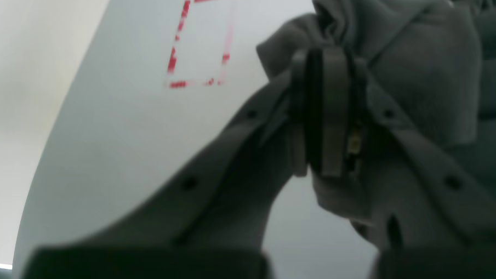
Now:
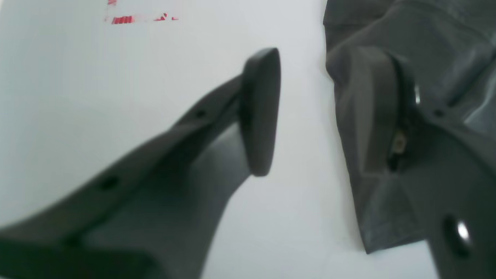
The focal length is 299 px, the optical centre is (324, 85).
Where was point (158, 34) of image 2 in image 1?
[206, 96]
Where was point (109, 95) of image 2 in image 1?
[163, 147]
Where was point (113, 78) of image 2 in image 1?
[167, 133]
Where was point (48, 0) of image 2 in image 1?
[119, 69]
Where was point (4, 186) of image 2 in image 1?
[68, 225]
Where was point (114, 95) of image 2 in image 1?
[167, 147]
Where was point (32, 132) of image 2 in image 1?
[97, 178]
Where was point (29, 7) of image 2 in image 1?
[103, 75]
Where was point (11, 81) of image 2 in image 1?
[83, 135]
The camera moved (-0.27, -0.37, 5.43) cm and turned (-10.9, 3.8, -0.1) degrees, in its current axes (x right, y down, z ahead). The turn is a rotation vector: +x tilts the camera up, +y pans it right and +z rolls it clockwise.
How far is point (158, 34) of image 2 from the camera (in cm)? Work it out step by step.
Match in image 1: (206, 96)
Lens distortion: small
Without the rotation = (206, 96) rotated by (10.9, -3.8, 0.1) degrees = (181, 38)
Disparity in x = 181 - 158 = 23 px
Pixels from centre = 181 - 324 = -143 px
Depth = (focal length * move right - pixels from centre * move ahead) / disparity = (299 * (-0.27) - (-143) * 5.43) / 23 = (-80.73 - (-776.49)) / 23 = 695.76 / 23 = 30.3 cm
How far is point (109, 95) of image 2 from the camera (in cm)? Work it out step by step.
Match in image 1: (163, 147)
Lens distortion: small
Without the rotation = (163, 147) rotated by (10.9, -3.8, 0.1) degrees = (140, 90)
Disparity in x = 140 - 109 = 31 px
Pixels from centre = 140 - 324 = -184 px
Depth = (focal length * move right - pixels from centre * move ahead) / disparity = (299 * (-0.27) - (-184) * 5.43) / 31 = (-80.73 - (-999.12)) / 31 = 918.39 / 31 = 29.6 cm
